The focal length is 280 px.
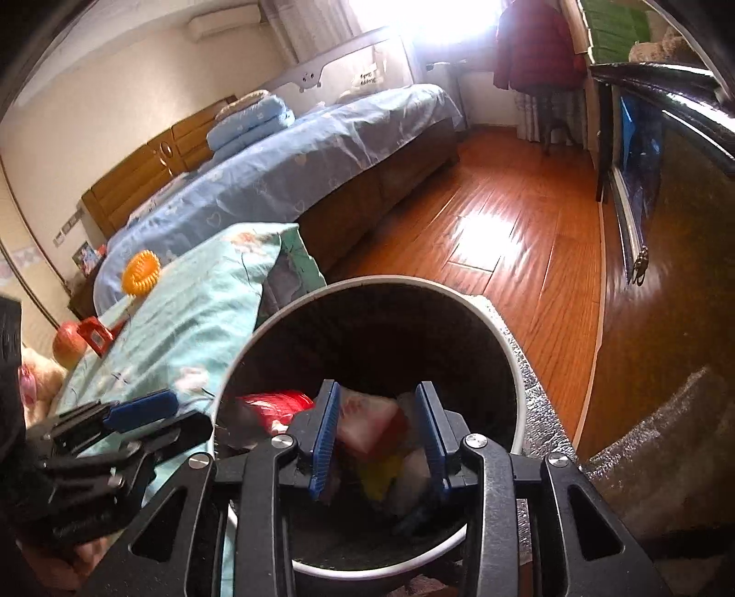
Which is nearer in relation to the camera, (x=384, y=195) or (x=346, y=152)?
(x=346, y=152)

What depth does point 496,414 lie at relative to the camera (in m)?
0.154

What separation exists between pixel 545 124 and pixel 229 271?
2.181m

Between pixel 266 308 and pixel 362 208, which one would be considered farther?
pixel 362 208

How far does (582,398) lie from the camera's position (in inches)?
19.23

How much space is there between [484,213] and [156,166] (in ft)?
8.455

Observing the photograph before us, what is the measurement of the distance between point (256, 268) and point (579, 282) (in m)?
0.857

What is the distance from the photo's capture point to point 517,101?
4.566 feet

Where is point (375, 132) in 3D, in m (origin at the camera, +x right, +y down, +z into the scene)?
(0.009, -0.676, 0.887)

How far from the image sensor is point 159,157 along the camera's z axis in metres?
1.651

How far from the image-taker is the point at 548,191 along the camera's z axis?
41.66 inches

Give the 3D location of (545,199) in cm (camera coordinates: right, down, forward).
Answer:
(77.9, -52.4, 102.5)

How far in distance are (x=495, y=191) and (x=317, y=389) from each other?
128.0 centimetres

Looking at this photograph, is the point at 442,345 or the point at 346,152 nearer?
the point at 442,345

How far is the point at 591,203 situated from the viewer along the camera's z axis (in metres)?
0.926

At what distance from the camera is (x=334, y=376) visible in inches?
10.03

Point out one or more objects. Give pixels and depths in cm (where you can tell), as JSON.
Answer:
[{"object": "orange coil hair tie", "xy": [142, 273]}, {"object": "red-and-white carton", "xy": [367, 422]}, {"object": "red snack wrapper", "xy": [275, 404], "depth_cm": 15.5}, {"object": "apple", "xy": [66, 349]}, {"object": "red clip", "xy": [94, 335]}, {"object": "round white-rimmed trash bin", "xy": [500, 344], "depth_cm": 14.8}]

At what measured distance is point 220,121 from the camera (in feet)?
4.184
